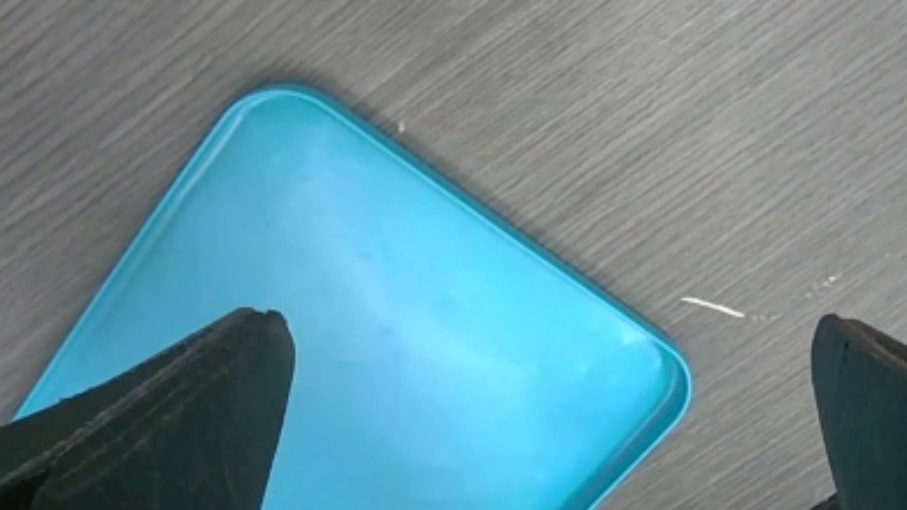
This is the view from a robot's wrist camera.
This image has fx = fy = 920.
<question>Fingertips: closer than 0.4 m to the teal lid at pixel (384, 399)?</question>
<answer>Yes.</answer>
